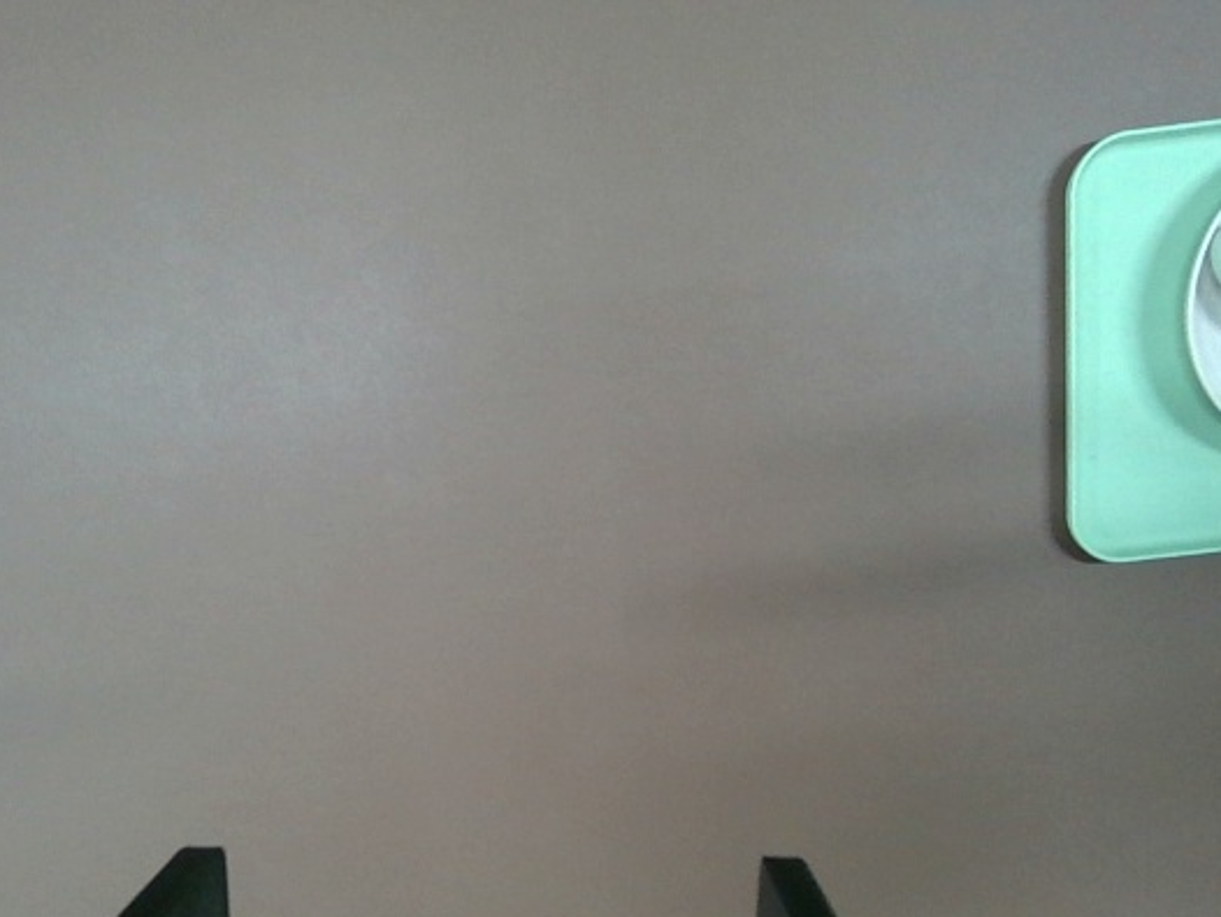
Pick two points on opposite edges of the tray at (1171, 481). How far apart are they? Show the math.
True span ≈ 26.7 cm
Edges: (1175, 126), (1175, 556)
Span in the image = 556 − 126 = 430 px
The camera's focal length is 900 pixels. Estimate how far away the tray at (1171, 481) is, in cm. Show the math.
Depth = focal length × true span / span in the image = 900 × 26.7 / 430 = 55.9 cm
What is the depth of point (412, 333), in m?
0.571
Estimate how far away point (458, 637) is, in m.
0.606
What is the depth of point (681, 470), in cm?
58.5
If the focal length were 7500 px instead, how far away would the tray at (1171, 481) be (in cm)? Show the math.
Depth = focal length × true span / span in the image = 7500 × 26.7 / 430 = 465.7 cm
